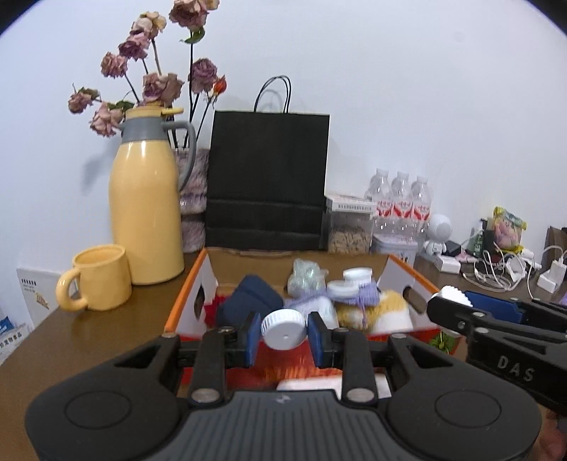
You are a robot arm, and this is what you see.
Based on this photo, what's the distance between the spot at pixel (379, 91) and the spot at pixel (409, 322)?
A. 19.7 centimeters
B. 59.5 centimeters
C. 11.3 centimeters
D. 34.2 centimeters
B
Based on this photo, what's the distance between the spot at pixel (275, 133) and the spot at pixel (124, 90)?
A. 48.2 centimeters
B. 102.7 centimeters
A
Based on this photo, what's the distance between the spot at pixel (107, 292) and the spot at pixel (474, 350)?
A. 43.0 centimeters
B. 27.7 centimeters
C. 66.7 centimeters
A
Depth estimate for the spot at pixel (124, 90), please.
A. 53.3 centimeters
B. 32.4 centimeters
A
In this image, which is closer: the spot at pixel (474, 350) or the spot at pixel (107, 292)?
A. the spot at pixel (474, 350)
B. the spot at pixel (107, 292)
A
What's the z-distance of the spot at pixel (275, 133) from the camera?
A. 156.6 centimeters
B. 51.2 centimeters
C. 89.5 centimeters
B
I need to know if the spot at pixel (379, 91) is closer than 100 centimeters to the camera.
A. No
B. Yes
B
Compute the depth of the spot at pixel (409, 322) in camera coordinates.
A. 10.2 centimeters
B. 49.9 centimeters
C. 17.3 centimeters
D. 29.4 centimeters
D
